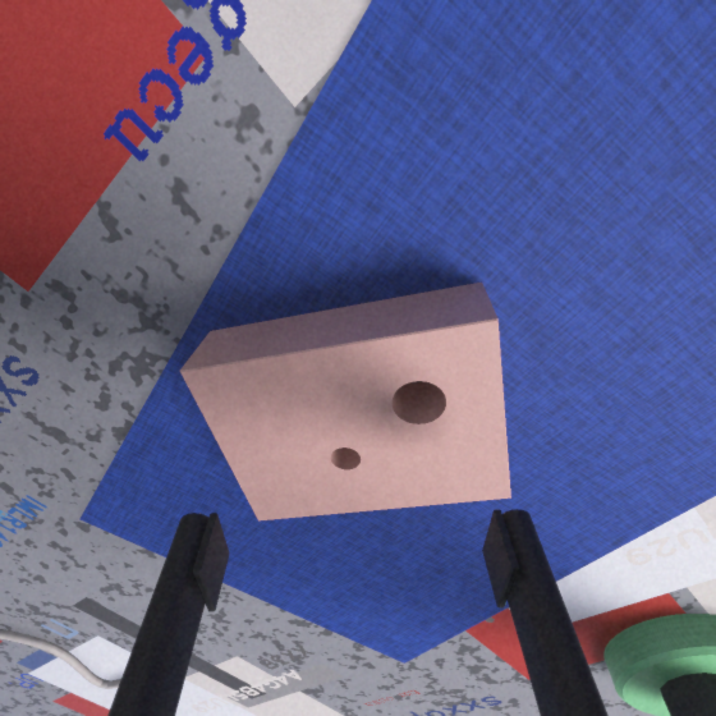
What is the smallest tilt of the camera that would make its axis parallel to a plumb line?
32 degrees
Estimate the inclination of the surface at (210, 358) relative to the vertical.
0 degrees
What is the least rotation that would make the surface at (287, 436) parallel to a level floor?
0 degrees
